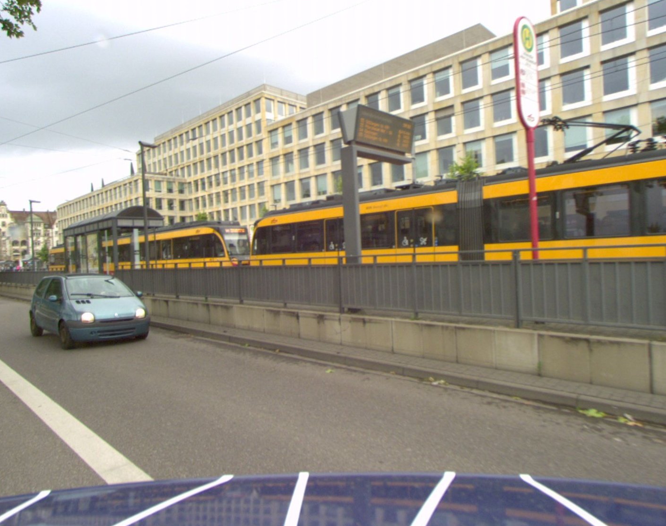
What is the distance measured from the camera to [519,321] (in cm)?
526

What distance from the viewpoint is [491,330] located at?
18.1 ft

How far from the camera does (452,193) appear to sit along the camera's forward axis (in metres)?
14.4

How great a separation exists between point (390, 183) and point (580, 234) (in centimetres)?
3478

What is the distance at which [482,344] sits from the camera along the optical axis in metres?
5.51

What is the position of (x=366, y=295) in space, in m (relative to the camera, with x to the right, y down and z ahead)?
(0.50, 0.52, 6.85)

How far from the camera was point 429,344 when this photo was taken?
5957 millimetres

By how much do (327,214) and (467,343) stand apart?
13.0 metres

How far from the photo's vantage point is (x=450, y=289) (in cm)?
590

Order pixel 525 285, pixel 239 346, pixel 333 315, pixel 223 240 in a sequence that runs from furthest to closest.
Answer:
pixel 223 240 > pixel 239 346 > pixel 333 315 > pixel 525 285

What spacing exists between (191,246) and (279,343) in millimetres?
23710

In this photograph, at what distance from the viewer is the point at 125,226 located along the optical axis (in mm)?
14188

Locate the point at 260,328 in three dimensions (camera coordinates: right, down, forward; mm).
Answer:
(-1472, 1290, 8477)

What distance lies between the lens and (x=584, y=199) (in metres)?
13.8

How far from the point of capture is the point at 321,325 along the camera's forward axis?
24.0ft

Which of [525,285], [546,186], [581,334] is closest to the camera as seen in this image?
[581,334]

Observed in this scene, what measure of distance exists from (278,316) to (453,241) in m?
8.10

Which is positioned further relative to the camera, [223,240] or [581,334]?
[223,240]

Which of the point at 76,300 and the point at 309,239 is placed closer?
the point at 76,300

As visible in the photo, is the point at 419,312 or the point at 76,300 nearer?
the point at 419,312

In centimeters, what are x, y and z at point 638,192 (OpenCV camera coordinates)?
(740, -174, 1106)

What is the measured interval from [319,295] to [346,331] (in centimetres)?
91

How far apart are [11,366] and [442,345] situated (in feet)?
23.7
